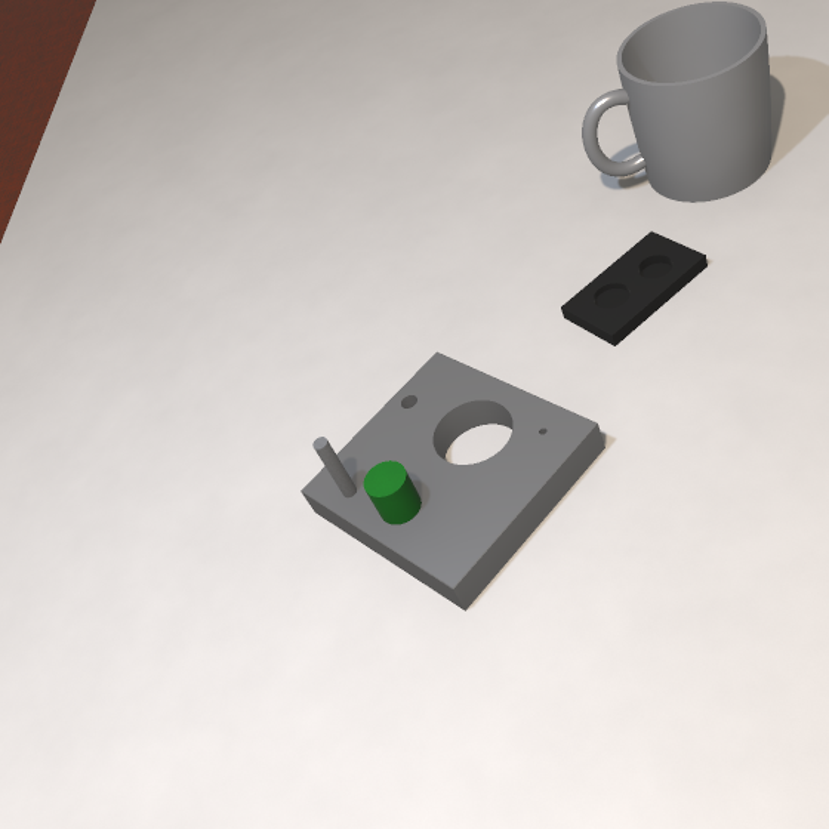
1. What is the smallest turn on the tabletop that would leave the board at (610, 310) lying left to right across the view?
38 deg
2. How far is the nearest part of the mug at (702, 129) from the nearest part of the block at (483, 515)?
17.1 cm
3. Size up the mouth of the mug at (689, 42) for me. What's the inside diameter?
8.5 cm
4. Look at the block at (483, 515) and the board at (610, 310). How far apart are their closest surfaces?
6.6 cm
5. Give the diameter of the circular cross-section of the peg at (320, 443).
0.9 cm
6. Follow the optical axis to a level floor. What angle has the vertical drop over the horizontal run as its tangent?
44 deg
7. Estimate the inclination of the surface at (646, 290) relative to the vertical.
90 deg
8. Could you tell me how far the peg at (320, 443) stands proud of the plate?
4.4 cm
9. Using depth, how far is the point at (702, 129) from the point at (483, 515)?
28.6 cm
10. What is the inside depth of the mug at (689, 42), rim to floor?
9.0 cm
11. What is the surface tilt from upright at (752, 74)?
1 deg
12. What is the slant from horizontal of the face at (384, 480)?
0 deg
